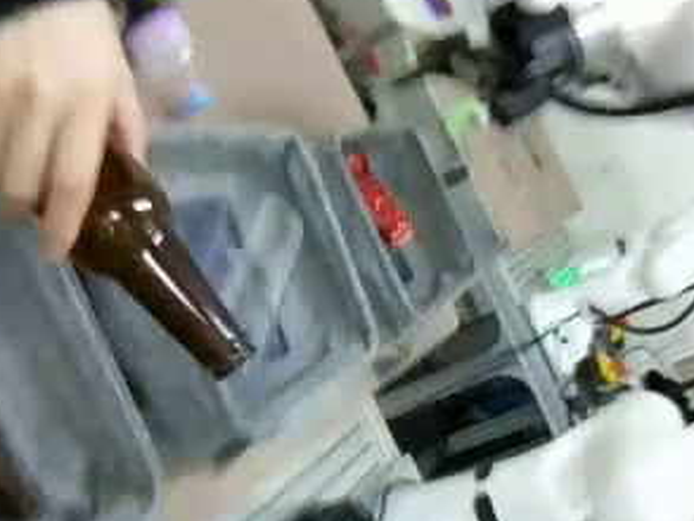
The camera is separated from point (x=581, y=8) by 79.2 cm.
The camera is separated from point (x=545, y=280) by 232.1 cm.
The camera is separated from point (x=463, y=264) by 112.3 cm.
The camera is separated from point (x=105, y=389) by 49.1 cm.
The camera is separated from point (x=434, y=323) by 113.1 cm.
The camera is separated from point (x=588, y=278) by 214.4 cm.
